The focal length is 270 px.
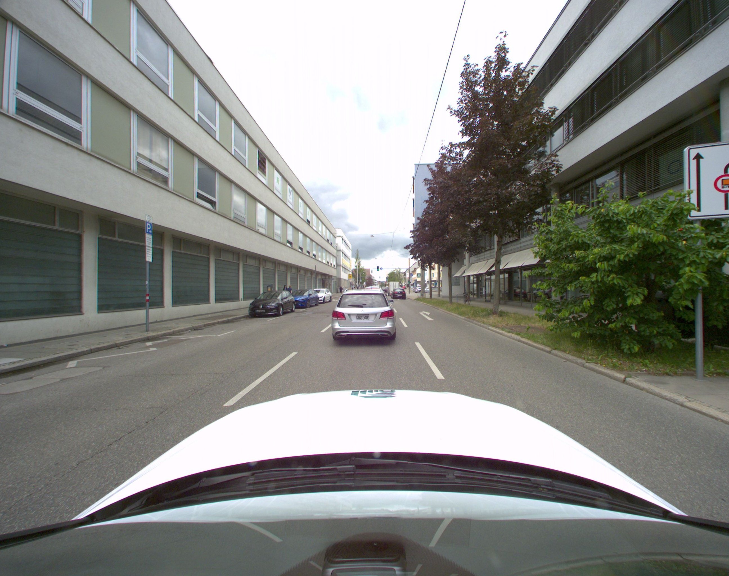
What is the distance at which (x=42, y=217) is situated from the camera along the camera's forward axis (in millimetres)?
9360

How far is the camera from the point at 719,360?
4875 mm

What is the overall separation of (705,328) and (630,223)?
317 cm

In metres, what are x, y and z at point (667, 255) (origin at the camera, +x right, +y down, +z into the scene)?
(4.85, -0.49, 4.44)

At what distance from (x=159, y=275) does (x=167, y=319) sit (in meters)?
2.02

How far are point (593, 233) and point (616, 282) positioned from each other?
4.31ft

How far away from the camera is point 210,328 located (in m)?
11.2

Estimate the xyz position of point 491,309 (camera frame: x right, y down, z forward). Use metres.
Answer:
(6.53, 1.23, 14.63)

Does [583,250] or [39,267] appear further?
[39,267]

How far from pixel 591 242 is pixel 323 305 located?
19603 mm

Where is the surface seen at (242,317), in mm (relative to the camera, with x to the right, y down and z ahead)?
(-6820, 1668, 14595)

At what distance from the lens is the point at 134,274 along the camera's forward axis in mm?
11012

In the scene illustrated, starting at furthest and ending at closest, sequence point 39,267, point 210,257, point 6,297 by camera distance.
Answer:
1. point 210,257
2. point 39,267
3. point 6,297

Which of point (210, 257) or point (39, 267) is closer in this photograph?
point (39, 267)

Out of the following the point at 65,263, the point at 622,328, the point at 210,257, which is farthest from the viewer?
the point at 210,257

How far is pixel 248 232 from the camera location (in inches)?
737

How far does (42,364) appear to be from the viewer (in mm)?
5904

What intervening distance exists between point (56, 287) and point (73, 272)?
2.45 ft

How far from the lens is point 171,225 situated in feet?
38.5

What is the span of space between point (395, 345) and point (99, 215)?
11.2 meters

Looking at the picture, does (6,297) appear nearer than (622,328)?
No

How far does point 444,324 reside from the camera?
36.8 ft

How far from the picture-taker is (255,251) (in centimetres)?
1973
